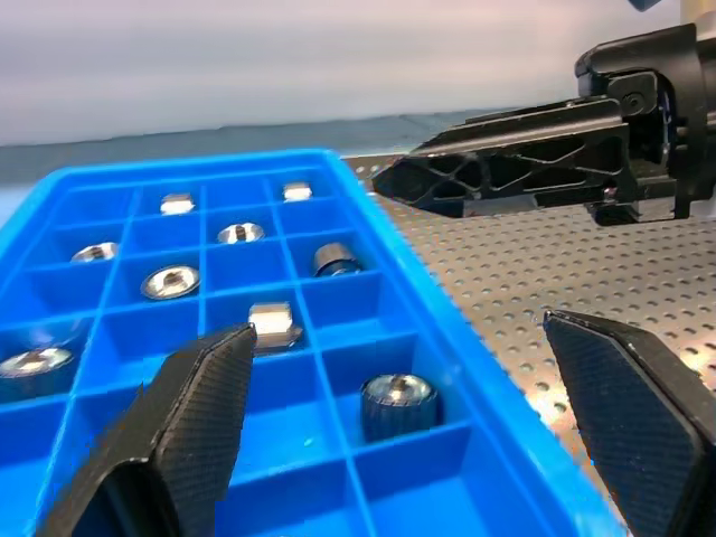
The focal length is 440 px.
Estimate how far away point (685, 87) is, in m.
0.123
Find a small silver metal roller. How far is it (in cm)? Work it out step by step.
Pixel: (398, 403)
Edge pixels: (361, 407), (437, 407)
Span in the image = 437 - 361 = 76 px
Physical span: about 3.4 cm
Depth = focal length * physical span / span in the image = 440 * 3.4 / 76 = 19.7 cm
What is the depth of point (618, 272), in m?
0.401
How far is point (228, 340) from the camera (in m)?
0.089
